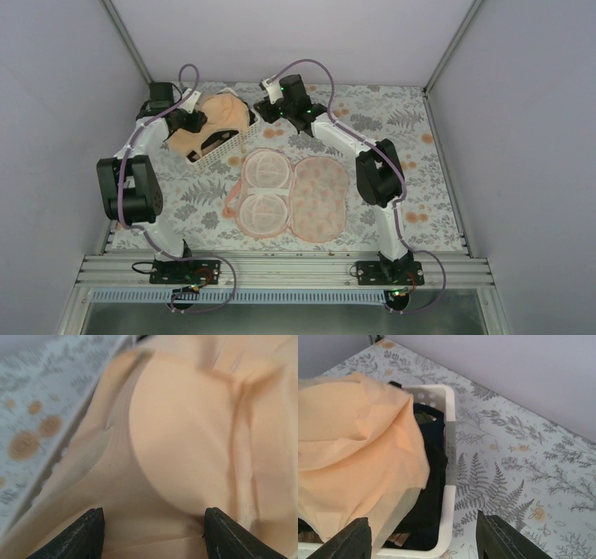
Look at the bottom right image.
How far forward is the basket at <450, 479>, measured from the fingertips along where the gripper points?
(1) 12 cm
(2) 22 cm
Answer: 1
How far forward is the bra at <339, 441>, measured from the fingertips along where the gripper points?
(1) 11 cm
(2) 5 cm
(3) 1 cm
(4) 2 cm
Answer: 1
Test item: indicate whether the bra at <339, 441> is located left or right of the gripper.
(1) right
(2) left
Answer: 2
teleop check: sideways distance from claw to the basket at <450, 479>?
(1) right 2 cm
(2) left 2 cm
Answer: 1
